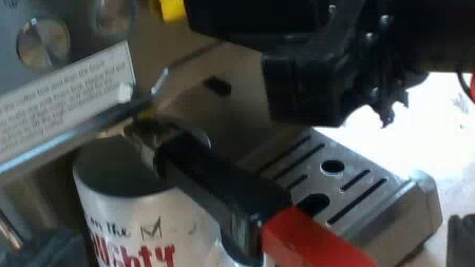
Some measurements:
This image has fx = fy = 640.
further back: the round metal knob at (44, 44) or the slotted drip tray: the slotted drip tray
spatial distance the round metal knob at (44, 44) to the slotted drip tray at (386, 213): 30.2 centimetres
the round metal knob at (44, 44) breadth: 2.0 centimetres
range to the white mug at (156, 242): 36.3 centimetres
